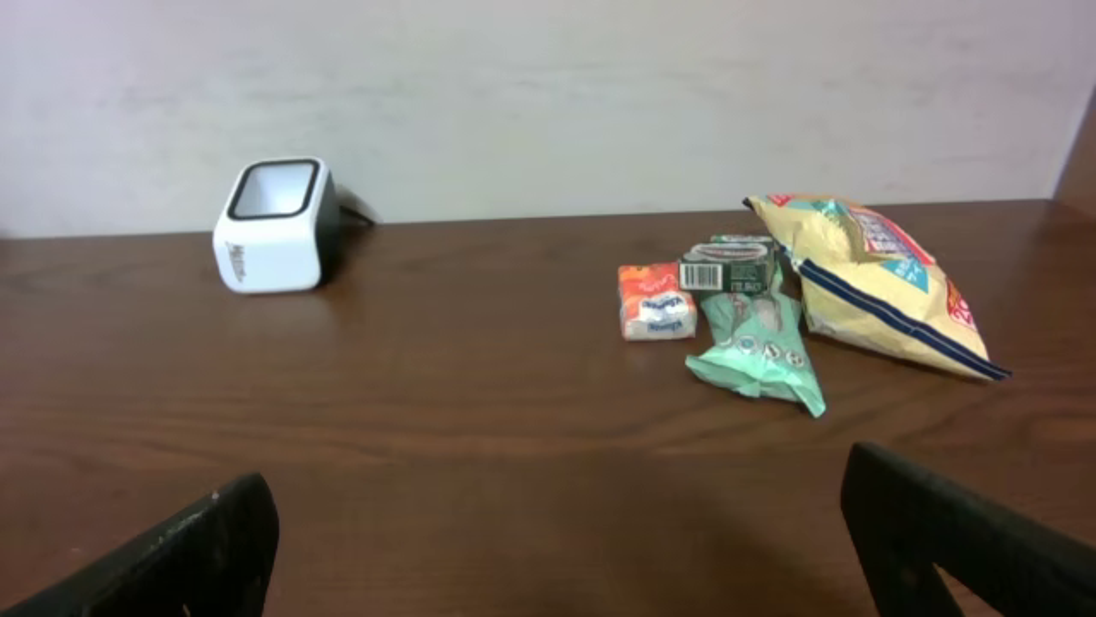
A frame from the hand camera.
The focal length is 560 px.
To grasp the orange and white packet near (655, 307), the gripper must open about 51 millimetres.
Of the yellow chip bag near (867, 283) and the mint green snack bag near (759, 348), the yellow chip bag is taller.
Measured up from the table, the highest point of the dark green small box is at 58 millimetres.
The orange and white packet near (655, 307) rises 32 millimetres from the table.
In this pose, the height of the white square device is 88 millimetres.
